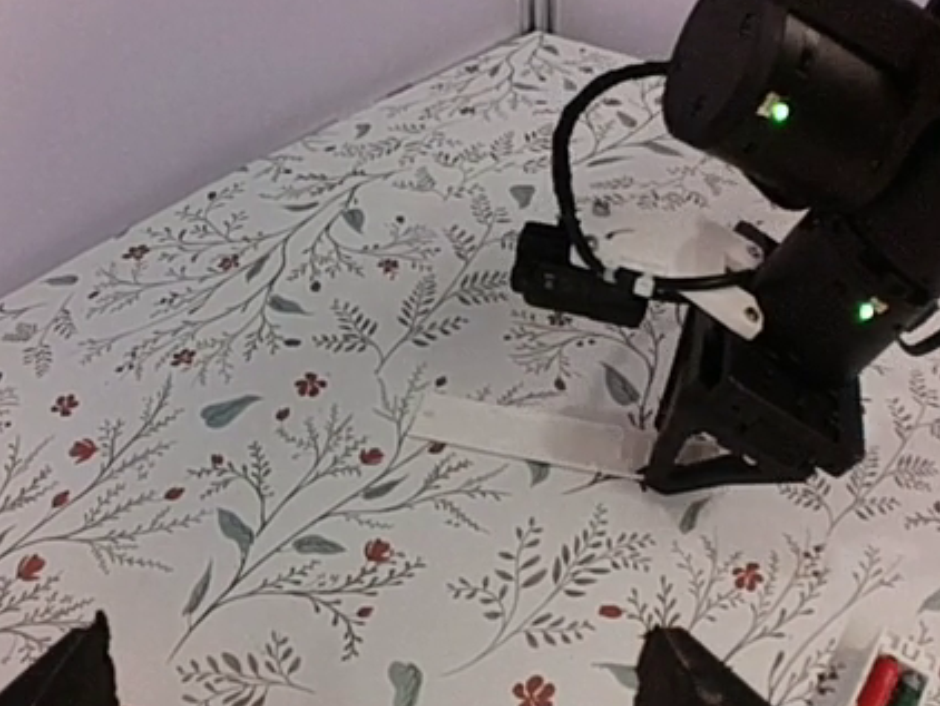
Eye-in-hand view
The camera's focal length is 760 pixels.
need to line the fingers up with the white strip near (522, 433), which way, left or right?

right

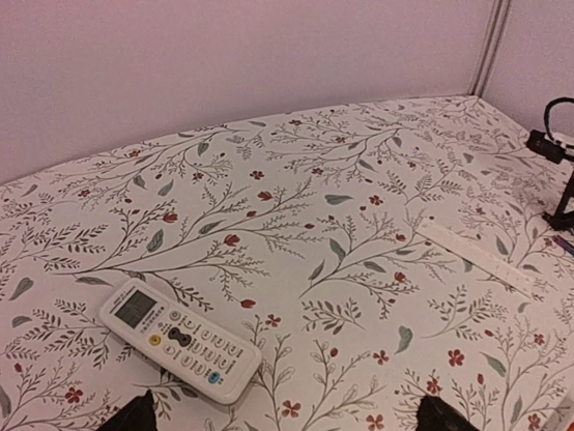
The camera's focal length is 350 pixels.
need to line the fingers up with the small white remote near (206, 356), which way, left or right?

left

